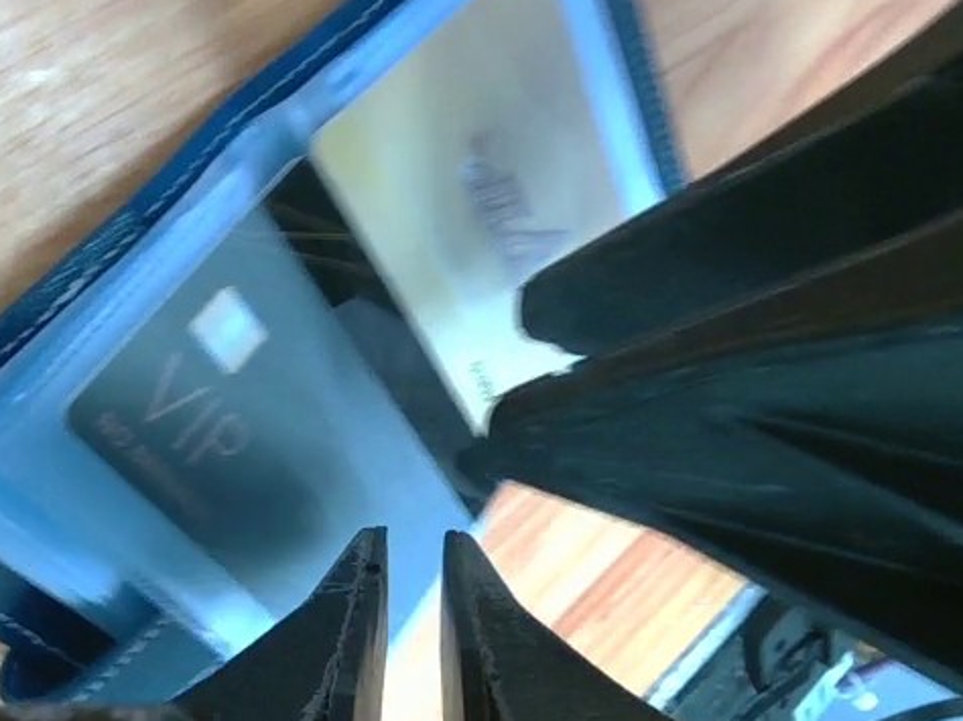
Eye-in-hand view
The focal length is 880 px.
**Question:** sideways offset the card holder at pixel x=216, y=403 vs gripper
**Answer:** Left by 3.0 cm

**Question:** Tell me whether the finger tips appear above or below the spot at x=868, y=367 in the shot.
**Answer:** Below

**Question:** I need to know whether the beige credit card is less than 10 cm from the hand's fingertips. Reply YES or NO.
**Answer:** YES

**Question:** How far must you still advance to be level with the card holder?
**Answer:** 0.8 cm

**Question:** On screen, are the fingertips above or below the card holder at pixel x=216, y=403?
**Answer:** Below

